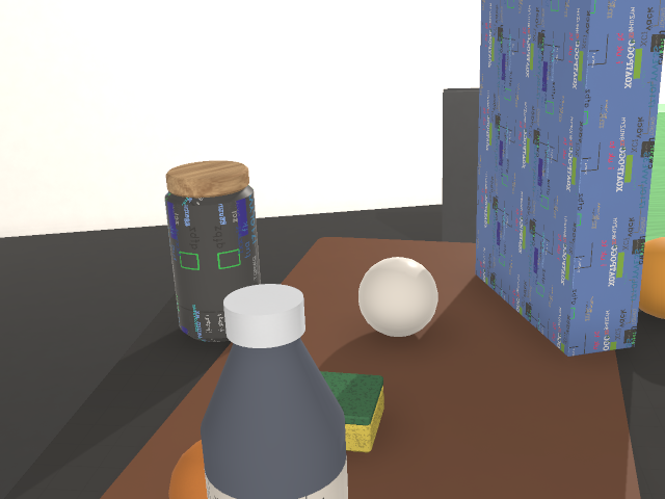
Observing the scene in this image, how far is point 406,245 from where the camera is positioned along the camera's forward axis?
0.855 m

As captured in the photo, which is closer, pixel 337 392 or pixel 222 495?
pixel 222 495

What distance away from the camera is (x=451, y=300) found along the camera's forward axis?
0.708 m

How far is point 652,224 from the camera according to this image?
2.415 m

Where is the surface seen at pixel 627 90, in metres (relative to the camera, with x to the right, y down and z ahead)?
(0.203, -0.109, 0.537)

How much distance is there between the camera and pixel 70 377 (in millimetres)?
2427

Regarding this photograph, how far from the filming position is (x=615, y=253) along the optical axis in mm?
577

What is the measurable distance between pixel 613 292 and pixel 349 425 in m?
0.239

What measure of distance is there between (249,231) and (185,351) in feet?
0.369

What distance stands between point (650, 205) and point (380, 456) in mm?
2150

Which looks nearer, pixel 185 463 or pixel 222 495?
pixel 222 495

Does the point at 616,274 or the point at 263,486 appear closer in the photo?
the point at 263,486

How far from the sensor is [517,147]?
0.642 meters

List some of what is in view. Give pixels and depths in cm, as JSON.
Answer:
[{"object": "ball", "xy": [398, 296], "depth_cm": 60.7}, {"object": "bottle", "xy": [272, 408], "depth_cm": 28.5}, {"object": "jar", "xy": [210, 241], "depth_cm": 61.2}]

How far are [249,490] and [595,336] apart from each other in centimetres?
38.7

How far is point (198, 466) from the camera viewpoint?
0.394 m

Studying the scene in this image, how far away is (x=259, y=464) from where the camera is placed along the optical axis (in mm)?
283

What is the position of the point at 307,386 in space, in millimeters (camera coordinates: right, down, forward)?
(-10, 51, 292)
